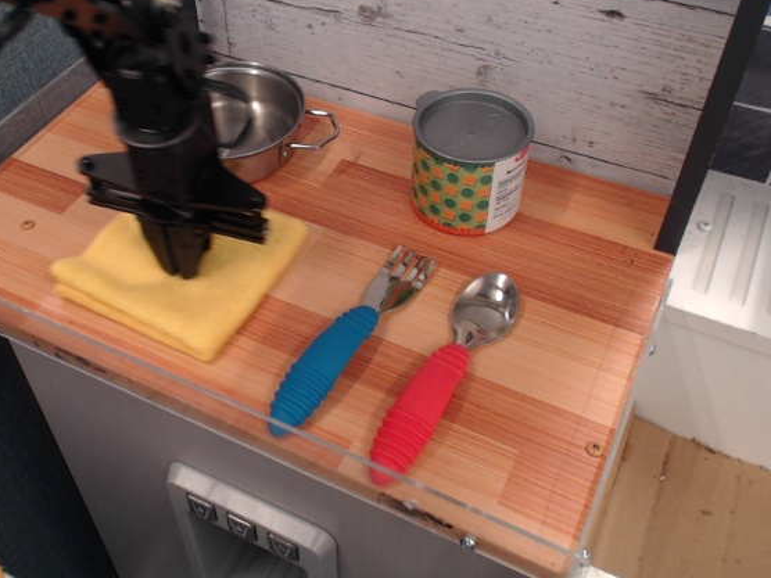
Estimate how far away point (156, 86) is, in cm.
37.1
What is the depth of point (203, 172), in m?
0.436
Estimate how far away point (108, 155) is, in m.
0.445
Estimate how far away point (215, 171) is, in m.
0.436
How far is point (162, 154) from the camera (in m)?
0.401
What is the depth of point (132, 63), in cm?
36.9
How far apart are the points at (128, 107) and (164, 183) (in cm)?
4.8
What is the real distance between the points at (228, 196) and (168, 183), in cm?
3.0
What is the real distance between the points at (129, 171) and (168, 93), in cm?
7.6
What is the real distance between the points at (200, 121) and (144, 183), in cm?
4.2
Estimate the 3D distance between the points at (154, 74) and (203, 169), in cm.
8.0
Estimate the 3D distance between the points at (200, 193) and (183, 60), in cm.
8.2
